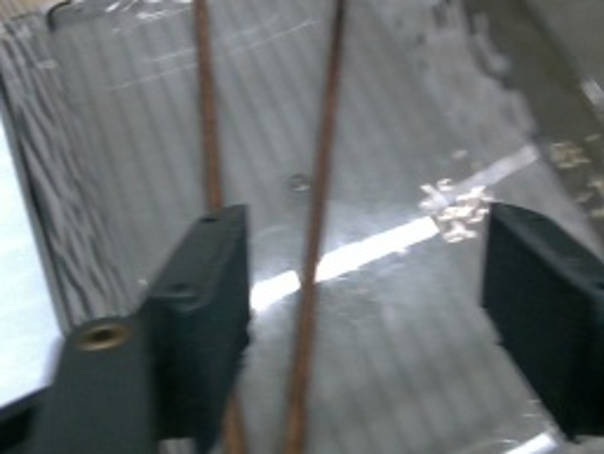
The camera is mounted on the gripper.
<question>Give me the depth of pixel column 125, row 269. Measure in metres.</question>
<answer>0.194</answer>
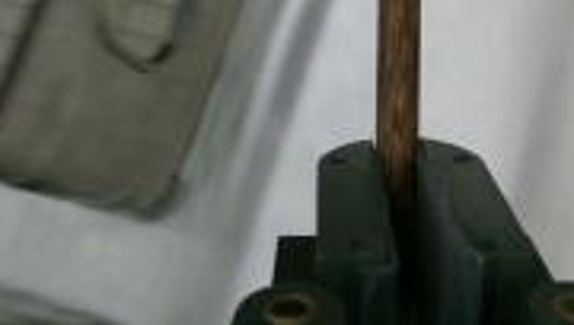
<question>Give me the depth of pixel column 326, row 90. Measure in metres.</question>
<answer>0.186</answer>
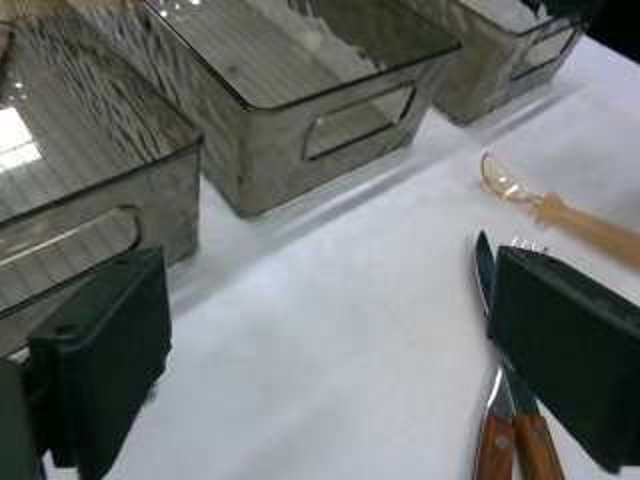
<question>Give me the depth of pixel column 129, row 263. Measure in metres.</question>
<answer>0.085</answer>
